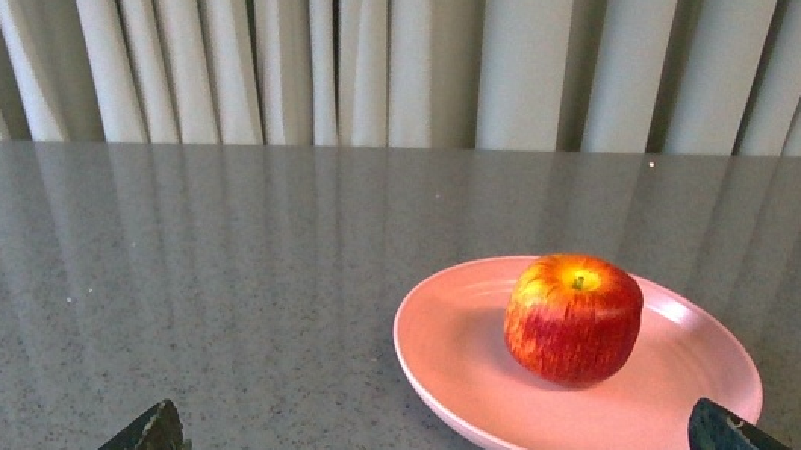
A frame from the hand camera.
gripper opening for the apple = 0.066 meters
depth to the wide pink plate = 0.310 meters
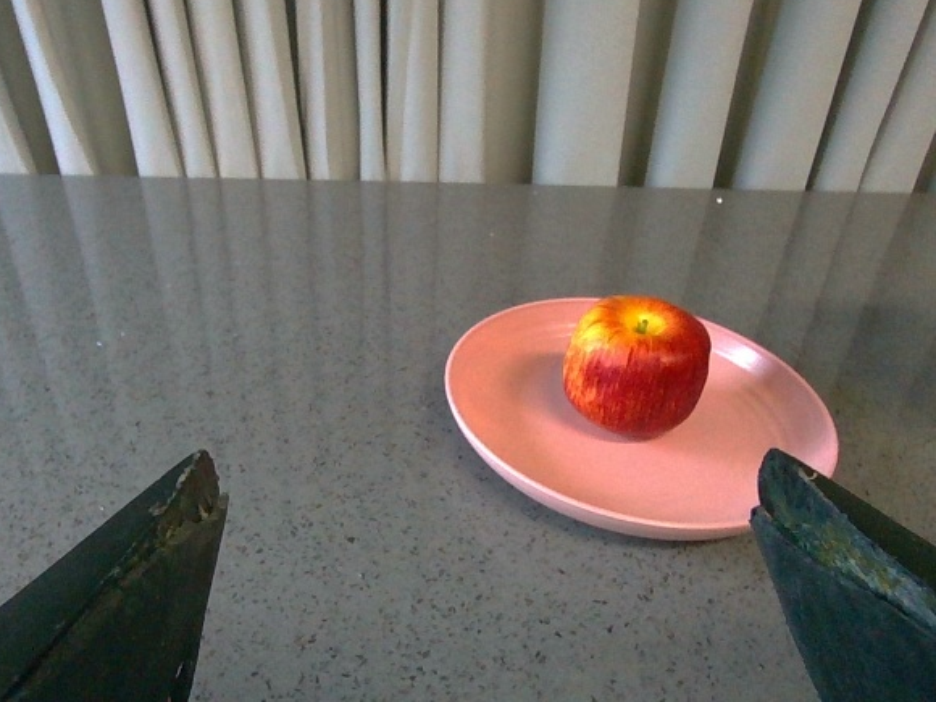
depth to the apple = 0.301 meters
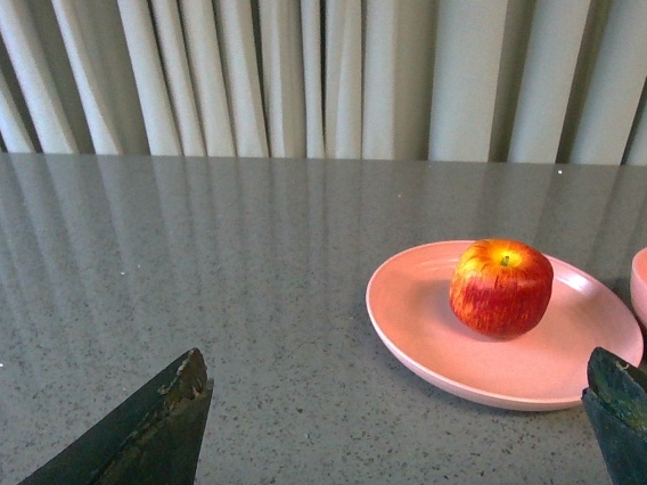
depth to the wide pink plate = 0.309 meters
